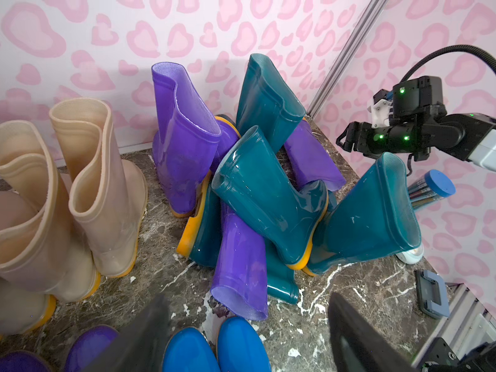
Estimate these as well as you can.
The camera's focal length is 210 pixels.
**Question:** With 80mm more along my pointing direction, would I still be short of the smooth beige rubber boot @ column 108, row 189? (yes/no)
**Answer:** yes

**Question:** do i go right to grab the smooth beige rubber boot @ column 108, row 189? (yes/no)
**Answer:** no

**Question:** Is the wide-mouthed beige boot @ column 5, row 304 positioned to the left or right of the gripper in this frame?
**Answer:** left

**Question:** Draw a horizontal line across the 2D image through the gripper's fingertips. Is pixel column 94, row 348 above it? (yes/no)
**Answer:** no

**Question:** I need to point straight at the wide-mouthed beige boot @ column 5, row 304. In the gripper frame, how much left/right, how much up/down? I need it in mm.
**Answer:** 285mm to the left, 139mm down

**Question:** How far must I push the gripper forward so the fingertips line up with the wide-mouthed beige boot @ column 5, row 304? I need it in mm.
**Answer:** around 97mm

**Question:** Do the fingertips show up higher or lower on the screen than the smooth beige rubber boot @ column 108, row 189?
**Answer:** lower

